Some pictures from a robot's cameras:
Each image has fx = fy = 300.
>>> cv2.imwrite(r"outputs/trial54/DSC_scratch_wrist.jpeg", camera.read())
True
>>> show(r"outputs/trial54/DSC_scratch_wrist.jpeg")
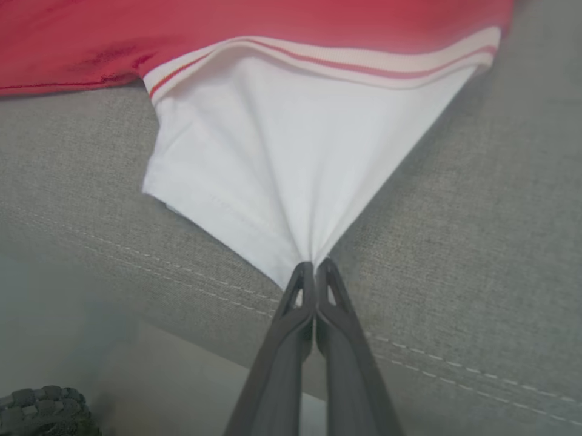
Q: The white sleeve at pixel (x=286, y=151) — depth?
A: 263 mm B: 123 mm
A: B
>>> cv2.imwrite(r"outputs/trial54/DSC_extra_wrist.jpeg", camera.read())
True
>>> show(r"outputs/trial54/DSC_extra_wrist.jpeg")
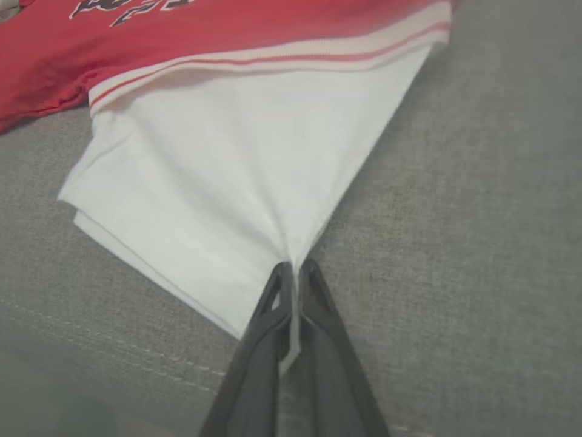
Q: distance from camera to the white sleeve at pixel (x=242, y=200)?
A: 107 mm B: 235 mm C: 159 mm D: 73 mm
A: A
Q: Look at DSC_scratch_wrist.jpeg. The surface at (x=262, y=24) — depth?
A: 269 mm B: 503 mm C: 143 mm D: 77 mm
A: C
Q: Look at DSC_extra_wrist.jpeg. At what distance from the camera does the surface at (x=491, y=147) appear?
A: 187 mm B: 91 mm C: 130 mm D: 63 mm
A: B
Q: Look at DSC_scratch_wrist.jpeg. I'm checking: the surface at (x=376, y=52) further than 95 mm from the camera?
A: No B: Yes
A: B
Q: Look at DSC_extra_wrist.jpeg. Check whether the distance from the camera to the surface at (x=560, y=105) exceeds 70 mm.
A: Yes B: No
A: A
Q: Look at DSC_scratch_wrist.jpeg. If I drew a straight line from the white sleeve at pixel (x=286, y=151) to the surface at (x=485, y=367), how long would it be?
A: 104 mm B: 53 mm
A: A
